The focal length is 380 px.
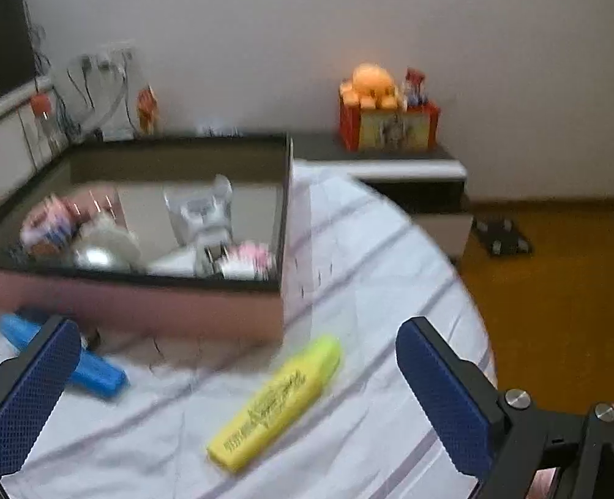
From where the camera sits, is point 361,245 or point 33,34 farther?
point 33,34

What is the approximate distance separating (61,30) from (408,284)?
144.6cm

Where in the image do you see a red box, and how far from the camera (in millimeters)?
(384, 112), 1142 millimeters

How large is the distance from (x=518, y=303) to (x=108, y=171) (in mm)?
1333

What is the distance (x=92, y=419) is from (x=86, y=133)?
1402 millimetres

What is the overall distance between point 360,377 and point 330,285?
85mm

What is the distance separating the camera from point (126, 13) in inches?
39.80

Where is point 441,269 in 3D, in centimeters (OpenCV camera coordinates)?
(11.4, 1.8, 30.6)

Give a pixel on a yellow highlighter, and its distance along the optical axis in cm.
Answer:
[277, 403], 19.5 cm

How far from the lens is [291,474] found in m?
0.172

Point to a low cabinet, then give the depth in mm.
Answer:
(396,161), 1167 mm

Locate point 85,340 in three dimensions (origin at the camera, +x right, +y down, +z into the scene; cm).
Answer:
(-14.8, 6.6, 22.1)

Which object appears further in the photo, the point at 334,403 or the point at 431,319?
the point at 431,319

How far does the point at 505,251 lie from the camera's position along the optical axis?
4.711ft

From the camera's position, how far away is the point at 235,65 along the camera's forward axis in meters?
1.194

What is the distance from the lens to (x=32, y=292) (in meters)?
0.221

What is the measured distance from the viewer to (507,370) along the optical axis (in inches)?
39.31

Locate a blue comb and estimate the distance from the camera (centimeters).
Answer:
[72,360], 9.3 centimeters

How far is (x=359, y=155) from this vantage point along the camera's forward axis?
3.957 ft

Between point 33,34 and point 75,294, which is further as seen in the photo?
point 33,34

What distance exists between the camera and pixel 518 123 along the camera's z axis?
4.711ft
